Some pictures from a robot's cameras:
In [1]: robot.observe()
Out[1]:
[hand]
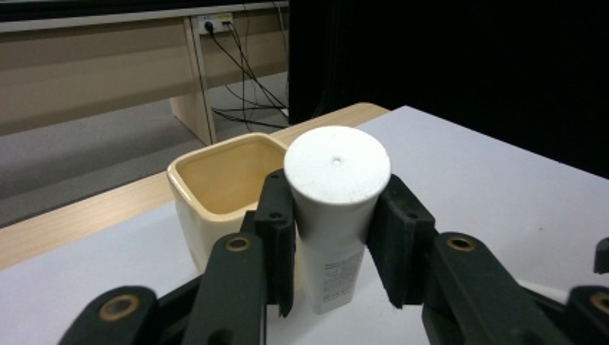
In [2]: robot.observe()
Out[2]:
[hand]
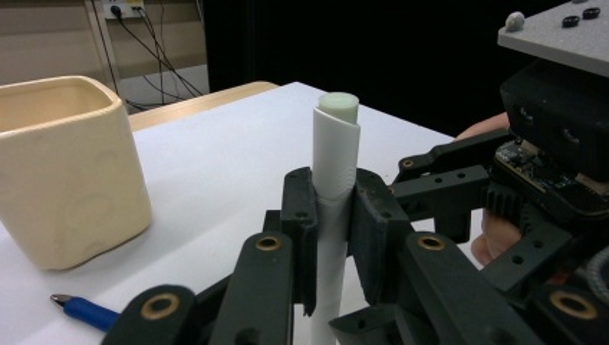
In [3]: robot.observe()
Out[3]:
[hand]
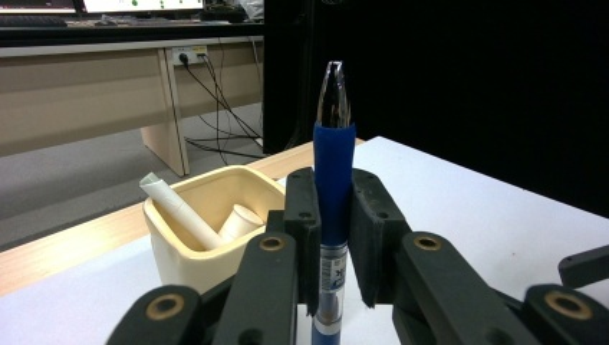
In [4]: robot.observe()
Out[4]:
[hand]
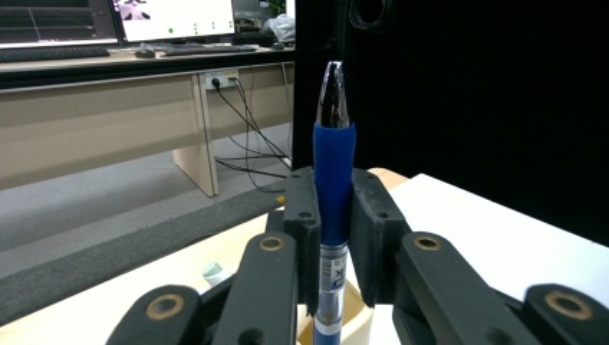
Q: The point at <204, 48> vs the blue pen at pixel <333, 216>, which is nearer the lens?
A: blue pen at pixel <333, 216>
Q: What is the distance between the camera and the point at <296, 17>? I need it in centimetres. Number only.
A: 120.8
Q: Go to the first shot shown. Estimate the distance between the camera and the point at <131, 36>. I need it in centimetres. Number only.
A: 131.9
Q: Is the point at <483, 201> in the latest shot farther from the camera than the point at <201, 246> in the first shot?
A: Yes
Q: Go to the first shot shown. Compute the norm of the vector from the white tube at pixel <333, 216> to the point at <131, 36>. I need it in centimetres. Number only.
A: 156.1
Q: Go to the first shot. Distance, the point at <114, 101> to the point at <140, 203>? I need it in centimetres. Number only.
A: 127.2
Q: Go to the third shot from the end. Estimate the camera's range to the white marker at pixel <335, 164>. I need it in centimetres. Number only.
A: 8.7
